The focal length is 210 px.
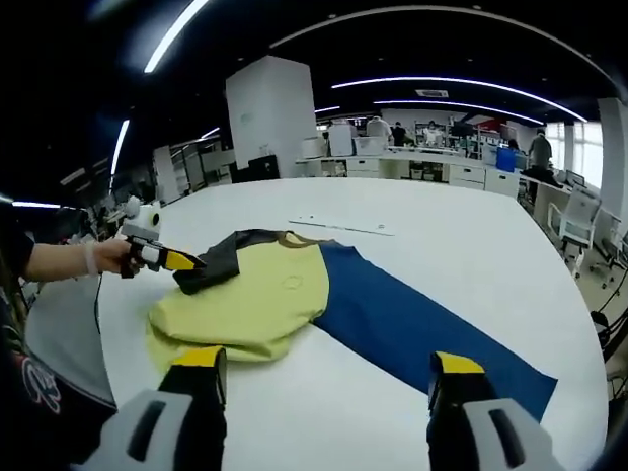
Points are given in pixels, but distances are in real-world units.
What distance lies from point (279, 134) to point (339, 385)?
3.008 m

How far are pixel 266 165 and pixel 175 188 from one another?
13.561ft

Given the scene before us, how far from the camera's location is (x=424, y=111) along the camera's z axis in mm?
4887

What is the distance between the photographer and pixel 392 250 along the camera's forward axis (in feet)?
1.226

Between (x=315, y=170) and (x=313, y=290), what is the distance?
289.5cm

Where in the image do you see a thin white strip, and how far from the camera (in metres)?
(343, 228), 0.496 metres

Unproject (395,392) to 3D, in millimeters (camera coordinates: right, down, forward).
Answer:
(73, 140, 144)

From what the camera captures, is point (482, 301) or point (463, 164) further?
point (463, 164)

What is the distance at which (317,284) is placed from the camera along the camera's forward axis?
0.308 m

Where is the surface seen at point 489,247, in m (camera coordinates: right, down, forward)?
(0.356, 0.016, 0.328)

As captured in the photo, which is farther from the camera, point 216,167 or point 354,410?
point 216,167

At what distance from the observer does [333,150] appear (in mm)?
2438

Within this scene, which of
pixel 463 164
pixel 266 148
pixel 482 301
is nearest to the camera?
pixel 482 301

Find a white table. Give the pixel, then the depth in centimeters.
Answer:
(424,237), 40.3 centimeters

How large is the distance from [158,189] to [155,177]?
872mm

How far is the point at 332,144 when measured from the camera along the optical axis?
2.407 metres

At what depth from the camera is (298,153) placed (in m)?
3.012

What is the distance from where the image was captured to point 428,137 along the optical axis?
14.948ft

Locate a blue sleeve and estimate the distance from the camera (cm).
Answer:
[413,334], 19.8 cm

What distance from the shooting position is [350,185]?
90.4cm
